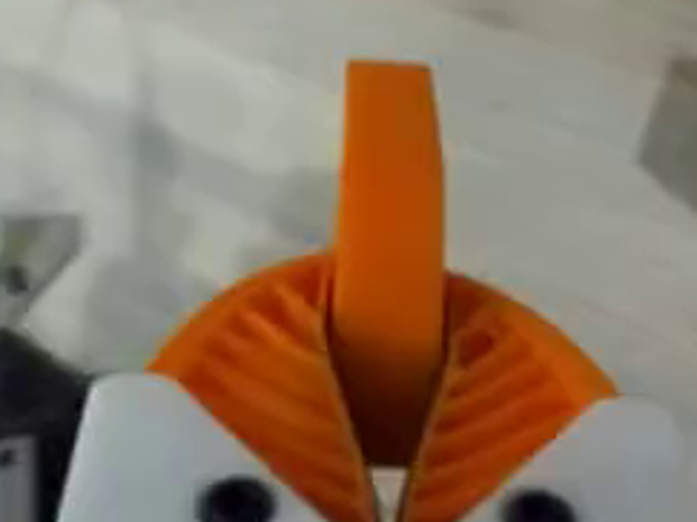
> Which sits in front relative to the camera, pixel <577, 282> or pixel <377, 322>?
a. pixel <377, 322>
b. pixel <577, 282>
a.
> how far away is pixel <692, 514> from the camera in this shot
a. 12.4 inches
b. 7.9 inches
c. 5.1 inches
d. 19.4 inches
c.
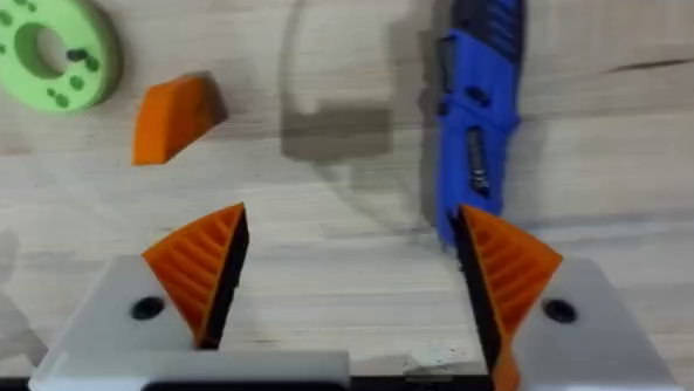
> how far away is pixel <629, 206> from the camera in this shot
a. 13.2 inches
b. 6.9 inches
a.
